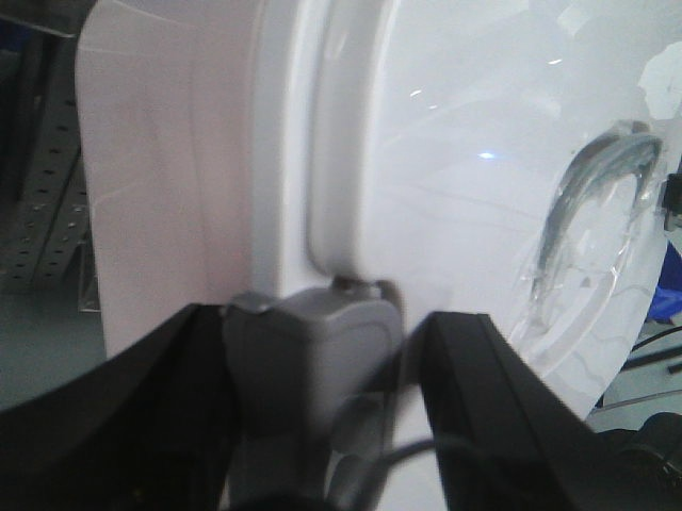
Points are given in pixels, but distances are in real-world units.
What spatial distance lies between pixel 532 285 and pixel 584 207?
31 millimetres

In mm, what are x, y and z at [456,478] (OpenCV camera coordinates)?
(21, 39, 84)

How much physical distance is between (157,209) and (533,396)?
0.299 ft

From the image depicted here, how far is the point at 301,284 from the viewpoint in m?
0.103

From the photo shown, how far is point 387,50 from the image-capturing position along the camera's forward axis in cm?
9.2

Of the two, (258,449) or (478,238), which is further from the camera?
(478,238)

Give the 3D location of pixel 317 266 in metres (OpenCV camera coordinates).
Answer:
(-0.002, 0.007, 0.103)

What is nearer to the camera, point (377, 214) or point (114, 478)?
point (114, 478)

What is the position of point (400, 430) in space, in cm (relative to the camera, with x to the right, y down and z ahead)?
(1.7, 4.5, 11.9)

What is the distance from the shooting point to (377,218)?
102mm

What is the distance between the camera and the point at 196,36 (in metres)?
0.105

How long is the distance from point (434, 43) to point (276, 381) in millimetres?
70

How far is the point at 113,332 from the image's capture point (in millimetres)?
163

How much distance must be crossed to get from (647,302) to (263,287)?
0.970 ft

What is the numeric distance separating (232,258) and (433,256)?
45 millimetres

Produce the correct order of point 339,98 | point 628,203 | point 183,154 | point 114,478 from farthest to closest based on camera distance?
point 628,203 → point 183,154 → point 339,98 → point 114,478

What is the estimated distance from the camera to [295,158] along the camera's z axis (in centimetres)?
9.5

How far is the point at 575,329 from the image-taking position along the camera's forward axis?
23.1cm

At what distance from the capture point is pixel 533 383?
8.7 centimetres

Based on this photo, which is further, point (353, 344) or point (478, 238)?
point (478, 238)

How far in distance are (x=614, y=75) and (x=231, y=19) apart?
122 millimetres

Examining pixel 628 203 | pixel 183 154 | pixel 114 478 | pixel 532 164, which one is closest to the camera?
pixel 114 478

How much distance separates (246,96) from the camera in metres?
0.095
